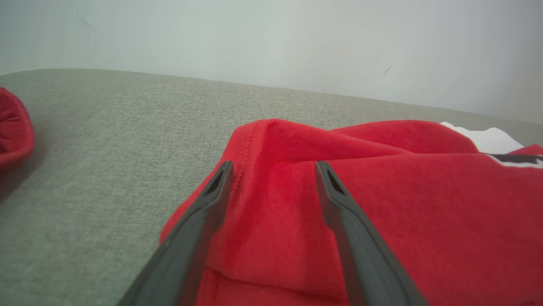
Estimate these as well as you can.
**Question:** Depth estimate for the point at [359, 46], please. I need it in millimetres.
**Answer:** It's roughly 379 millimetres from the lens.

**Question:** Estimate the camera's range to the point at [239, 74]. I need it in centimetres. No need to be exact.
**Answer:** Somewhere near 40 centimetres.

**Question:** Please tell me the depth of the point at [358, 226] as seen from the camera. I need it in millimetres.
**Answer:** Estimated at 67 millimetres.

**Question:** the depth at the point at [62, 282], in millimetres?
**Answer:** Maybe 80 millimetres.

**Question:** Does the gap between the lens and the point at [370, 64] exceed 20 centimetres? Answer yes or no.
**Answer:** yes

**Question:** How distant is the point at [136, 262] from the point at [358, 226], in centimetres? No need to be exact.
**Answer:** Around 9 centimetres, point to point.

